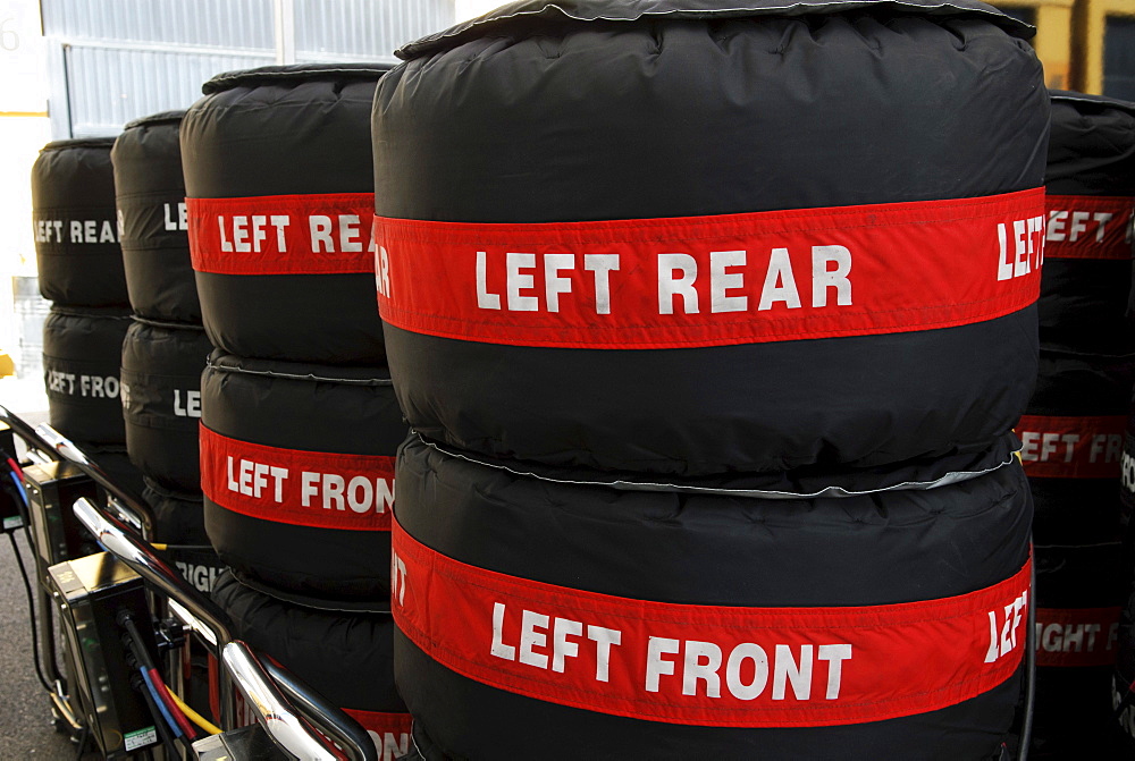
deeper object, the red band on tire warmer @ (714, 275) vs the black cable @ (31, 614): The black cable
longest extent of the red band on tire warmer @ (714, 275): 0.80 m
